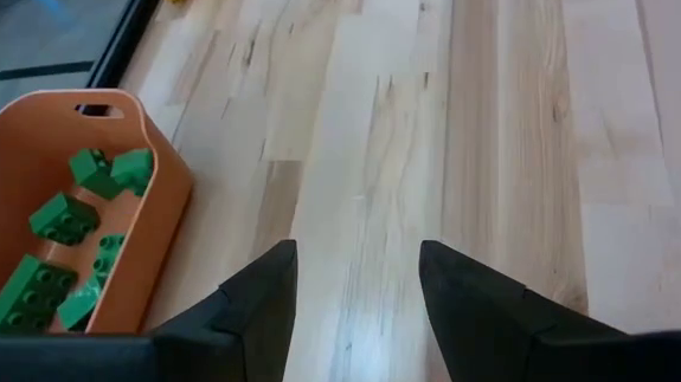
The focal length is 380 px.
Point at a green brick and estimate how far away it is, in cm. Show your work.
Location: (90, 166)
Edges: (82, 151), (106, 199)
Span in pixels = √((106 - 82)² + (199 - 151)²) = 54 px
Real span ≈ 4.3 cm
Distance from the camera = focal length × real span / span in pixels = 380 × 4.3 / 54 = 30.3 cm
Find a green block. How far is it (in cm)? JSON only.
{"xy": [40, 283], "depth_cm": 27.1}
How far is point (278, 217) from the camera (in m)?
0.27
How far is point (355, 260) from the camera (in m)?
0.24
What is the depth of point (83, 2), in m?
2.35
